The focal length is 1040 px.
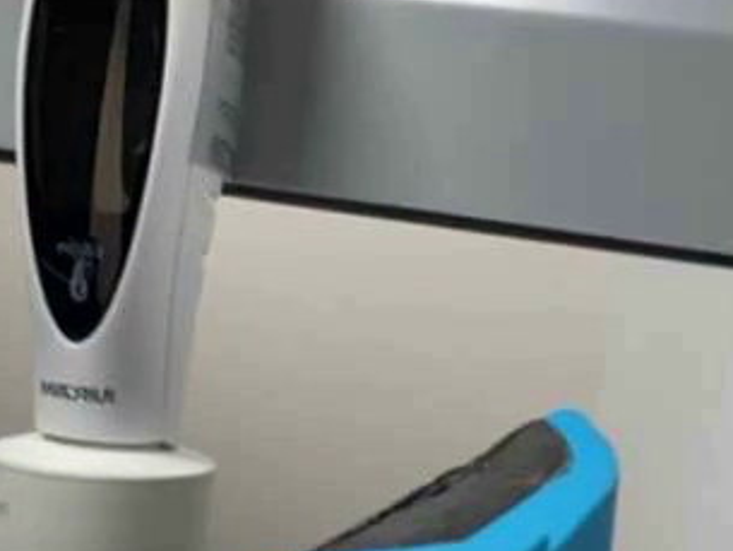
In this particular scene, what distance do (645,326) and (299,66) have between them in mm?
281

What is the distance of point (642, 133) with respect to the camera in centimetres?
18.0

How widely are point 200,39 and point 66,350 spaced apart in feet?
0.18

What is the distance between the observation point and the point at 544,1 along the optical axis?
18.6 centimetres

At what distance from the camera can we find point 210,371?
3.151ft

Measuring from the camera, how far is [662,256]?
0.19m

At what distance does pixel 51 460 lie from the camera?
16.7 centimetres

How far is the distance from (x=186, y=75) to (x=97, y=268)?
0.04 metres

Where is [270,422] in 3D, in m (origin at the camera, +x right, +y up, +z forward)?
(-0.086, -0.133, 0.948)

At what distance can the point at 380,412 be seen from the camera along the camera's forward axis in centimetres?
92.1

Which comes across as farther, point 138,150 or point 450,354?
point 450,354

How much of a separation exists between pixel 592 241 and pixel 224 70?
7.2cm

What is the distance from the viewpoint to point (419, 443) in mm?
913

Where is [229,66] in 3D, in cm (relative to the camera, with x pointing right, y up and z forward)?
(-2.4, 3.7, 19.0)

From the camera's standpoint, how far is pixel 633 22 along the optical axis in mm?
182

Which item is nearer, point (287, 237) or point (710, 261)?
point (710, 261)

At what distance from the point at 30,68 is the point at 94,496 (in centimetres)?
7.1

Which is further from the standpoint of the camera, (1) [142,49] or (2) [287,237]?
(2) [287,237]

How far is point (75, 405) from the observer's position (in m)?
0.17

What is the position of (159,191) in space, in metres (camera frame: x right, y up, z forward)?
(-0.034, 0.014, 0.178)

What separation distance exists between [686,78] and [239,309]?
0.79 metres
